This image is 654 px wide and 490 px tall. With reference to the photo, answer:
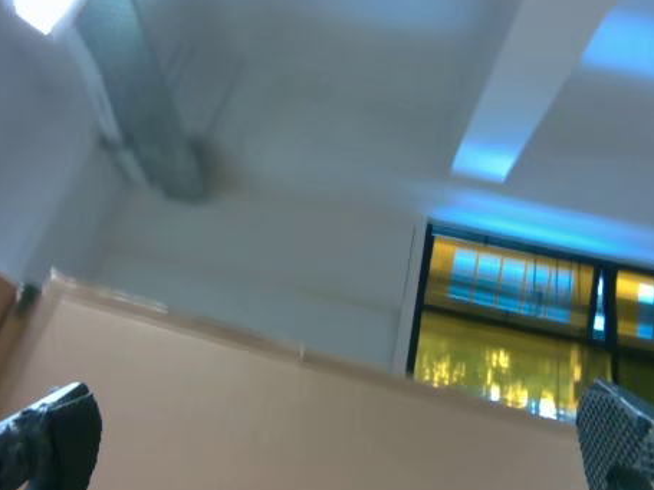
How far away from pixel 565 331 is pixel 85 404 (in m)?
3.000

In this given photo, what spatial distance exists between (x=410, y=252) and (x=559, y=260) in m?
0.956

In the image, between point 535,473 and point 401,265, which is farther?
point 401,265

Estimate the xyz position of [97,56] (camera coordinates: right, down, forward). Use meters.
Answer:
(-1.030, -0.845, 2.104)

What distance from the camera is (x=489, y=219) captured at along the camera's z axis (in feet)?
8.936

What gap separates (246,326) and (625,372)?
7.120 feet

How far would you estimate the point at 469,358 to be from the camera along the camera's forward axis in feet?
8.649

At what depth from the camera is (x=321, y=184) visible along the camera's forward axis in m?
2.693

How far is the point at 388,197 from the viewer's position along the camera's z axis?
2.726 metres

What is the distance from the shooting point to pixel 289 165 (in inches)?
104.76

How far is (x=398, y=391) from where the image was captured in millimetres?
892

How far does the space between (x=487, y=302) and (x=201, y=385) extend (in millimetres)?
2195

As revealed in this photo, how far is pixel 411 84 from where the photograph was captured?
90.52 inches

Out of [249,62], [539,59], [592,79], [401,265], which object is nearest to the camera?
[539,59]

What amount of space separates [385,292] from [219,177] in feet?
3.963

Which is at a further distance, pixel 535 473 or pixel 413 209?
pixel 413 209

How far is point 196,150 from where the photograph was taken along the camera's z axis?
2.563 metres

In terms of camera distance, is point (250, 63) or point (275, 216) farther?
point (275, 216)

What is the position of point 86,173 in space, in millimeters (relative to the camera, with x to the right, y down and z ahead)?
(-1286, -386, 2529)

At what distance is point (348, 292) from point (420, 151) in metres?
0.873

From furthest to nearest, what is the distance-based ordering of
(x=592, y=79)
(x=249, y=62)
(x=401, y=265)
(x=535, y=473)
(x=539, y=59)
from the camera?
(x=401, y=265), (x=249, y=62), (x=592, y=79), (x=539, y=59), (x=535, y=473)

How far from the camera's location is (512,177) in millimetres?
2464

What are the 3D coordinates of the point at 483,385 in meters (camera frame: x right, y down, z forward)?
(0.879, 0.789, 2.585)
